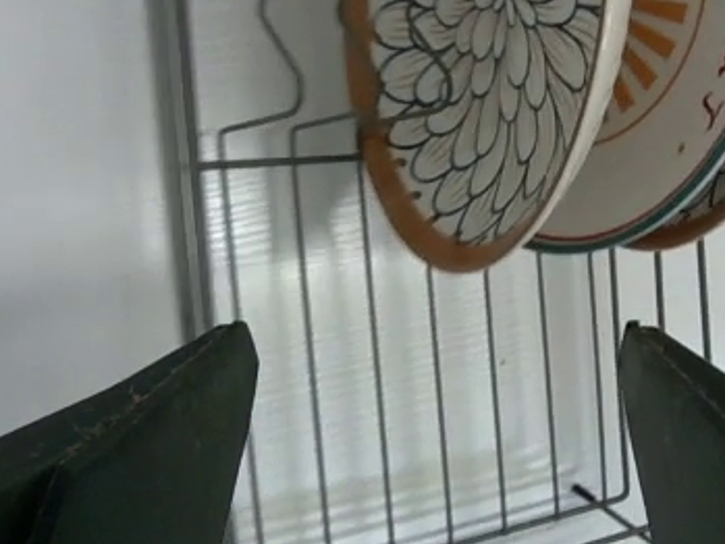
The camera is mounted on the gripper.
What's the spatial distance between point 217,385 and point 144,212?
a: 248mm
b: 397mm
a
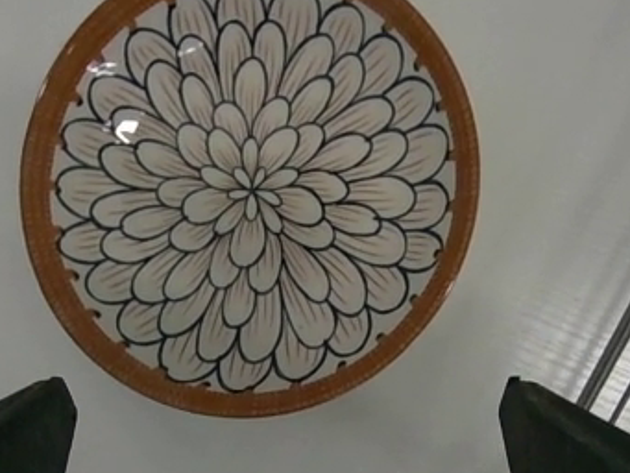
What's the spatial distance between point 460,305 and point 619,298?
a: 39mm
b: 68mm
b
